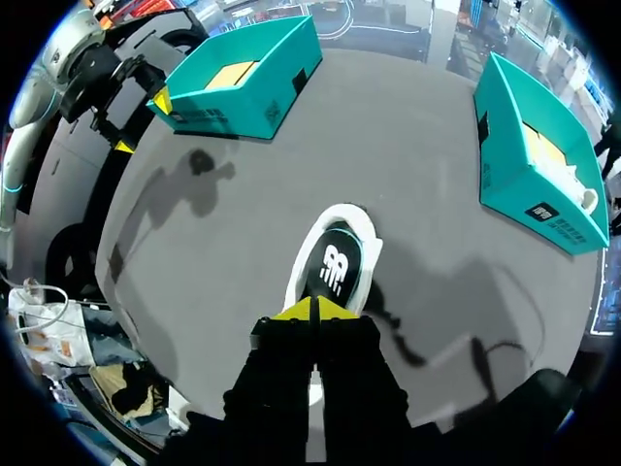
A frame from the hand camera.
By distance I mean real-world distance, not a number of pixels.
The segment joining the point at (352, 274) and the point at (476, 224) has a length of 23.4 centimeters.
Measured from the camera, the point at (165, 366) is 29.7 centimeters away.
The actual distance between the point at (186, 206) and the point at (345, 62) is close to 50.7 centimeters.
Taking depth into account, the point at (417, 210) and the point at (165, 366) are 62.0 centimeters apart.
The point at (186, 206) has a depth from the camera of 37.8 centimeters.
From the lens, the point at (417, 210) is about 28.6 centimeters away.
